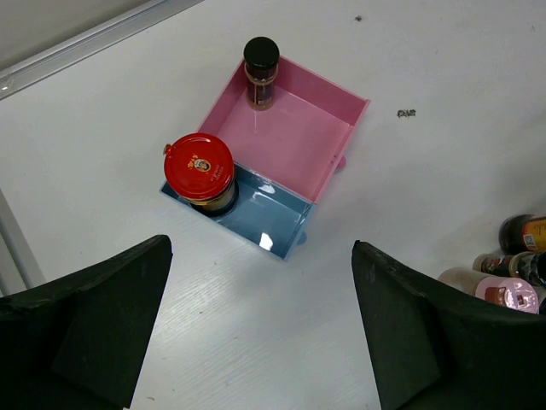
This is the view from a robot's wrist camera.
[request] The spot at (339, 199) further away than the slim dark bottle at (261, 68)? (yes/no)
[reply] Yes
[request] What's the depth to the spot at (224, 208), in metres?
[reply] 0.412
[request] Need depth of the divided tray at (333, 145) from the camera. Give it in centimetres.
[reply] 47.1
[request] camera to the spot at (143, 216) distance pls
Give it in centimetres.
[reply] 44.5
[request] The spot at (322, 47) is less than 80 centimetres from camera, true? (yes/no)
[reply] Yes
